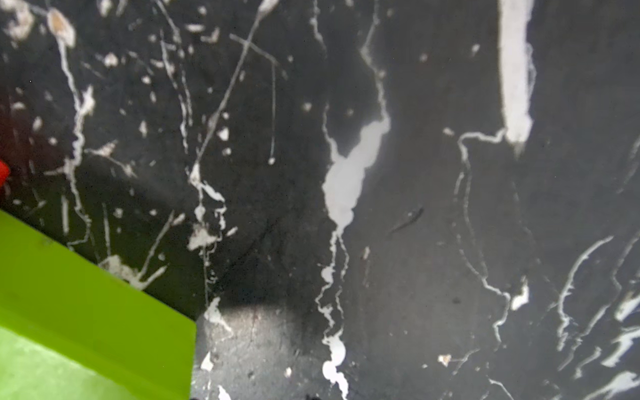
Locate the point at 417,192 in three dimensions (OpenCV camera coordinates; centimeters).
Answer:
(2.6, -0.1, 10.1)

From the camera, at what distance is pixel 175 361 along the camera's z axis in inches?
2.96

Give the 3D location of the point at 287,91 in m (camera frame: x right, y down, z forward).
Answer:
(-0.009, -0.024, 0.084)

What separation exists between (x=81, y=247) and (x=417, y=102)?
0.095m

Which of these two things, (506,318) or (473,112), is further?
(506,318)

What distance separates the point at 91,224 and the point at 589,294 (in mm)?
158

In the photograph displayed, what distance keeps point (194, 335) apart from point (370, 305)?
5.4 cm

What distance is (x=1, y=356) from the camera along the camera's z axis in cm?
5.2

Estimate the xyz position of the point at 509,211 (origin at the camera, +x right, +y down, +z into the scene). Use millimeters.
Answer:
(54, 4, 111)

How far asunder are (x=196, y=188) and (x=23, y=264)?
0.136 feet

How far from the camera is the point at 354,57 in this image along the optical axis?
0.087 meters

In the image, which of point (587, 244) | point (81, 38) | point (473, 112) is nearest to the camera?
point (81, 38)

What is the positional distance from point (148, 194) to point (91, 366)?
3.9 centimetres

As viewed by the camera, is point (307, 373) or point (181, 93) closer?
point (181, 93)

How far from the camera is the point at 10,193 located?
72 millimetres

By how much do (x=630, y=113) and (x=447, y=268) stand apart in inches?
2.40

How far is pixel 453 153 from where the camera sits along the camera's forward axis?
0.331 ft

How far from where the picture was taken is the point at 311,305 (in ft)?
0.339

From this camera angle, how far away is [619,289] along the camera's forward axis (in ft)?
0.433

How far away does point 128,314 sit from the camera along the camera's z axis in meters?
0.075

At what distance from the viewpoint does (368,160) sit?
0.095 meters

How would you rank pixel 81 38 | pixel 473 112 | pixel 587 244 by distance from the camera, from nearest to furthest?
pixel 81 38 < pixel 473 112 < pixel 587 244

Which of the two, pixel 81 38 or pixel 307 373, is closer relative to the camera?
pixel 81 38
